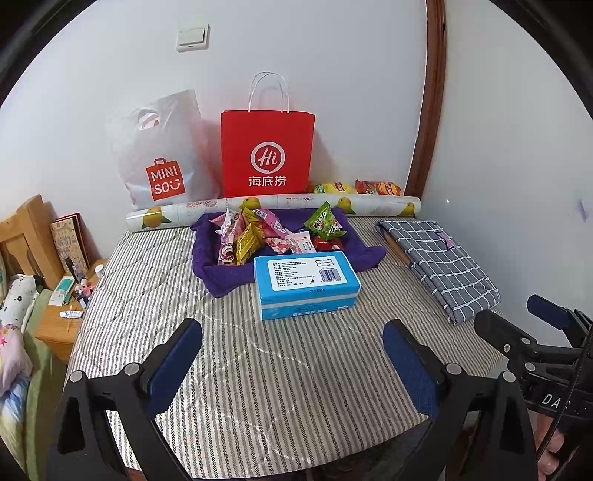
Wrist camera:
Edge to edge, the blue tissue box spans 0.098 m.
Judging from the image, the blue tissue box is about 0.157 m long.
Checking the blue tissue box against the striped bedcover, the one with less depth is the striped bedcover.
